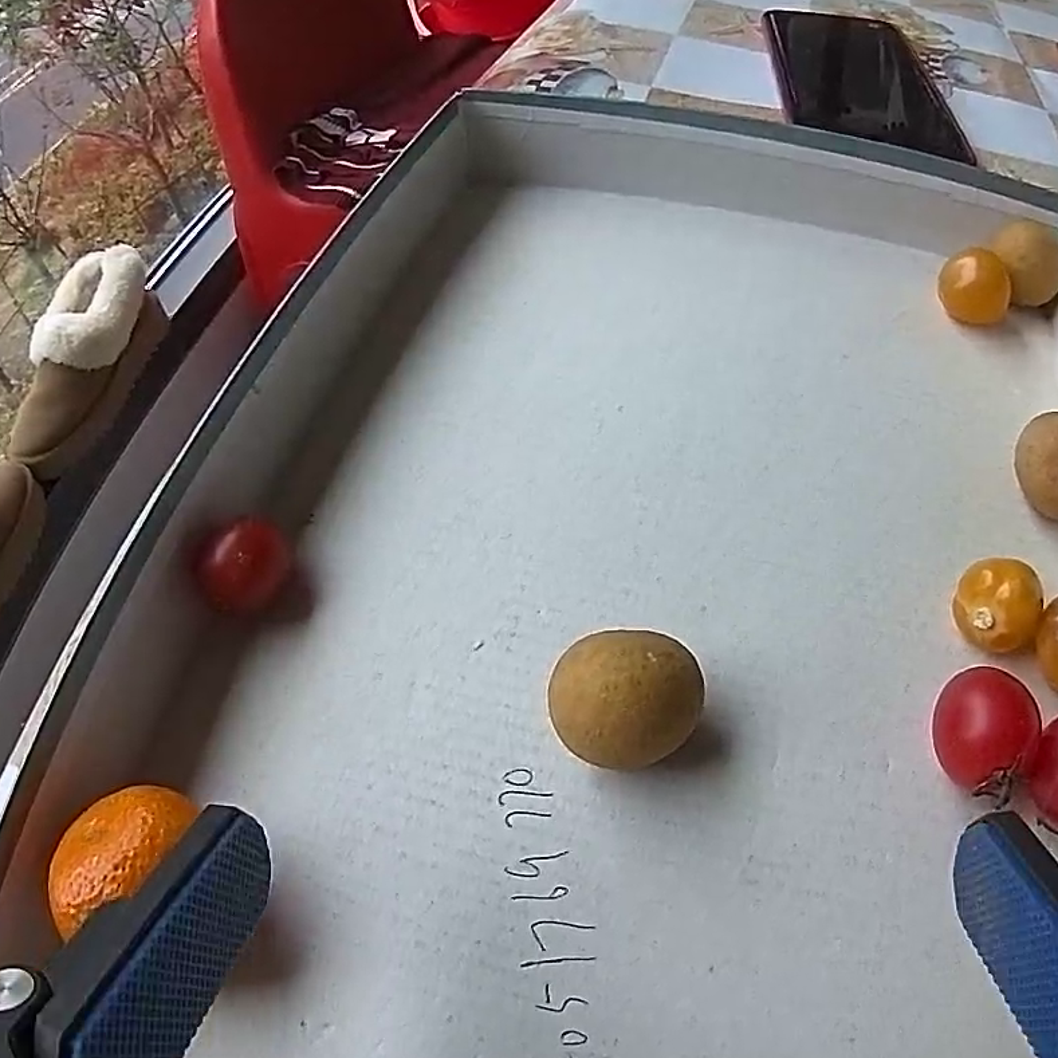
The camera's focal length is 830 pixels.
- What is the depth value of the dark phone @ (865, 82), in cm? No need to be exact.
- 31 cm
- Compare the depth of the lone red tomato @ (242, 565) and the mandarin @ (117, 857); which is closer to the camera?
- The mandarin
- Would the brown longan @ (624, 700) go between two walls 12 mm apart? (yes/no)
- No
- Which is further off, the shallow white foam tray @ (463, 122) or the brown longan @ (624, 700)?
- The shallow white foam tray
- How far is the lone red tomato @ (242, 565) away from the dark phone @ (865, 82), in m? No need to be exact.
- 0.32 m
